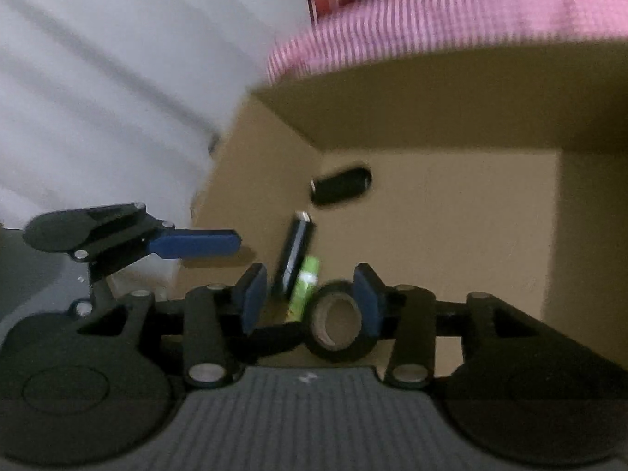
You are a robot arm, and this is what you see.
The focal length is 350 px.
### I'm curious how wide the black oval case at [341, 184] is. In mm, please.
~31 mm

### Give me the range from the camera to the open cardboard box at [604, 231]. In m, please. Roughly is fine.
~0.17 m

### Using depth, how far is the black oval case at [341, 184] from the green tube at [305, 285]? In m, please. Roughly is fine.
~0.10 m

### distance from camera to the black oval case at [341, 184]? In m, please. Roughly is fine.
~0.31 m

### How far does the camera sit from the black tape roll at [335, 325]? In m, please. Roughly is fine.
~0.26 m

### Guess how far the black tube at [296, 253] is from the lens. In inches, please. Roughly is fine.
~12 in

